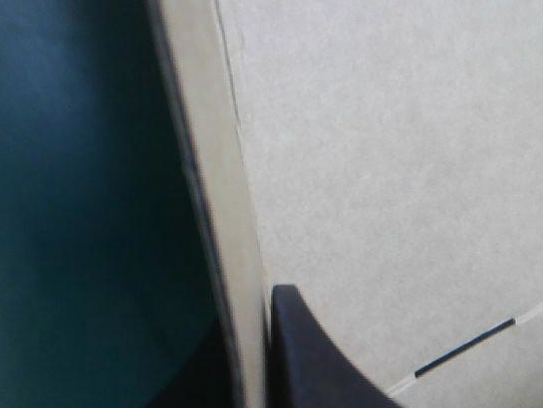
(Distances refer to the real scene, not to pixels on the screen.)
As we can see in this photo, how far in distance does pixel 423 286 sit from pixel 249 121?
4.28 inches

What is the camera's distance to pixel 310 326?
0.096 m

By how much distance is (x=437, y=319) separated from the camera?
230 mm

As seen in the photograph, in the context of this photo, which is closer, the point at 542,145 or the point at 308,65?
the point at 308,65

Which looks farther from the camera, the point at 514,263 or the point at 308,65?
the point at 514,263

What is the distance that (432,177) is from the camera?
8.72 inches

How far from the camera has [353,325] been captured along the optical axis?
0.216 metres

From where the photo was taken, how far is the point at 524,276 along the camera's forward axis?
244mm

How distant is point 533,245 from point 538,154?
0.144ft

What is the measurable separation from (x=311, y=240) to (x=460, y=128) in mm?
85

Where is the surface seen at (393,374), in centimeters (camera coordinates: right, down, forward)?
(5.4, 7.6, 22.5)

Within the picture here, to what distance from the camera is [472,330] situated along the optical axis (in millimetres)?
237

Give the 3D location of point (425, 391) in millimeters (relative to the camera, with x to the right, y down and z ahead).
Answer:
(70, 85, 231)

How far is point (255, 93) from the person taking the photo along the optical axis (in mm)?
191

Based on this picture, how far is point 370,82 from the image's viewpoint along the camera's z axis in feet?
0.678

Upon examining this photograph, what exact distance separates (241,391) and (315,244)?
0.133 m

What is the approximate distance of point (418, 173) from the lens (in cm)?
21.9

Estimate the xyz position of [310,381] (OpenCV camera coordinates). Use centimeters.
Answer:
(0.6, 2.7, 7.7)

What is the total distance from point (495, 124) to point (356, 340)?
11.6 centimetres

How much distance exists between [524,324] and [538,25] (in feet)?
0.463
